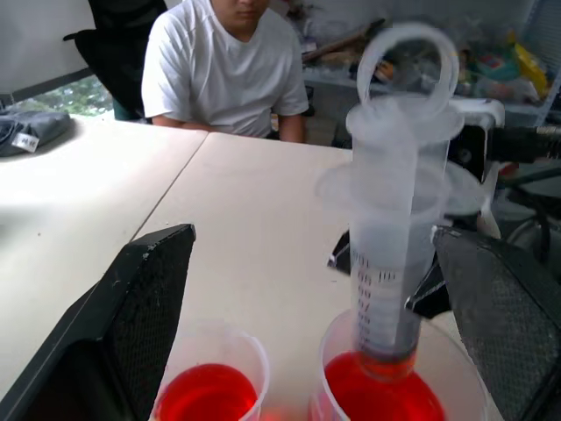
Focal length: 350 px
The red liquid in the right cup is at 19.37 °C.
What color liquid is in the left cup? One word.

Red

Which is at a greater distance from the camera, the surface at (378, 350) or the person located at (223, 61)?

The person located at (223, 61).

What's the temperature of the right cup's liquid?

19.37 °C

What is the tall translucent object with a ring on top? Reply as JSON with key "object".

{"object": "syringe"}

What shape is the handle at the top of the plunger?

A round ring

